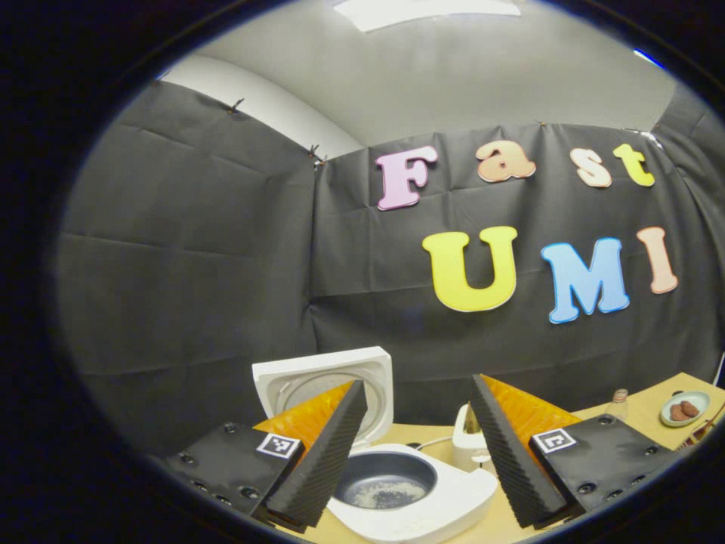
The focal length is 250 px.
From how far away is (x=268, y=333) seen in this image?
0.854 metres

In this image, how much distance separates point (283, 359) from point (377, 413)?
0.602 meters

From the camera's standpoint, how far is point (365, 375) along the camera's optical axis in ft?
1.245

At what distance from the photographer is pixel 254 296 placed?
840 mm

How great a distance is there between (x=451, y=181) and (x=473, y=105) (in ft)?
6.665

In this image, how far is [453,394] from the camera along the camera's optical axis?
2.371 feet

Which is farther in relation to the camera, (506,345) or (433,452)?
(506,345)

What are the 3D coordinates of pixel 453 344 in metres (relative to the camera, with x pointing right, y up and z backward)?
(0.307, -0.287, -0.756)

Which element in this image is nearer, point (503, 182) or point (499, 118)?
point (503, 182)

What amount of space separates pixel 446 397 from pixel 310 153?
149.7cm

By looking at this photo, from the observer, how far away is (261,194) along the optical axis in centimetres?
92.5

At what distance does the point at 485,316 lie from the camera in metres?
0.726

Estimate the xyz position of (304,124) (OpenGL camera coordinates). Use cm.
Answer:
(-66.7, 163.6, -193.3)

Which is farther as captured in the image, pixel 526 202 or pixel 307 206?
pixel 307 206

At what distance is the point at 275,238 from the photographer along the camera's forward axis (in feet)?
3.176

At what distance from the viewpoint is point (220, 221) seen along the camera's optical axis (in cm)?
76.1

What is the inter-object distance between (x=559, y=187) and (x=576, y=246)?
28.5cm
